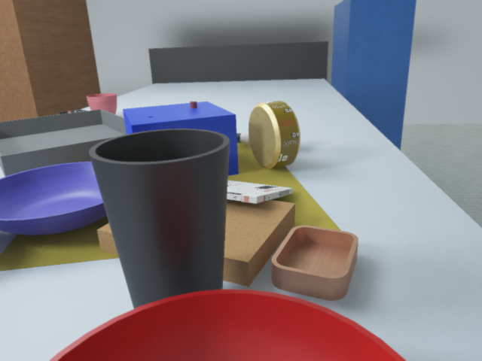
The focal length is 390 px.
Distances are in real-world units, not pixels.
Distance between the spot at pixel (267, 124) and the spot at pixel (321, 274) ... 26 centimetres
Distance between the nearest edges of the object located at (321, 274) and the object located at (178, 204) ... 4 centimetres
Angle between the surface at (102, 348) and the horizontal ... 81°
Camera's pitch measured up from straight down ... 70°
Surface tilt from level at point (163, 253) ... 85°
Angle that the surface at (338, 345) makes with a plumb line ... 19°
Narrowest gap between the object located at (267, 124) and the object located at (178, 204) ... 24 centimetres
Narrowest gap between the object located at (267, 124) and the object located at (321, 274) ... 17 centimetres
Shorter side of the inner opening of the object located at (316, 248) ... 5 centimetres
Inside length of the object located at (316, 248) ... 6 centimetres
